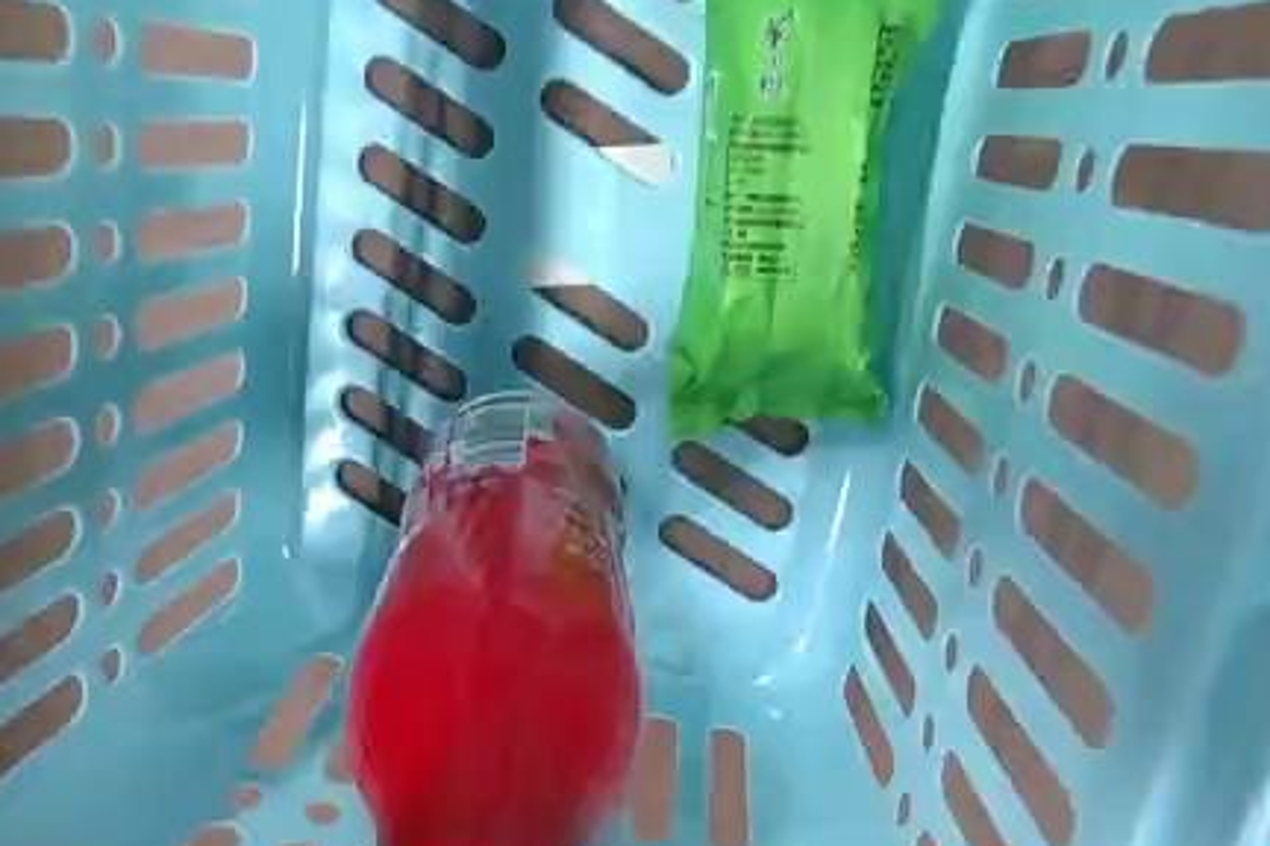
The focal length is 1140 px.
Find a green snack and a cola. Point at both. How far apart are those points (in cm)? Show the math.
Green snack: pixel (812, 157), depth ≈ 25.0 cm
Cola: pixel (486, 659), depth ≈ 16.4 cm
Difference across the image ≈ 12.0 cm
Depth difference = 25.0 − 16.4 = 8.6 cm
Distance = √(difference across the image² + depth difference²) = √(12.0² + 8.6²) = 14.8 cm
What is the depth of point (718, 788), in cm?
29.0
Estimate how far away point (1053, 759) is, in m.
0.182
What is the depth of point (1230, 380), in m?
0.149
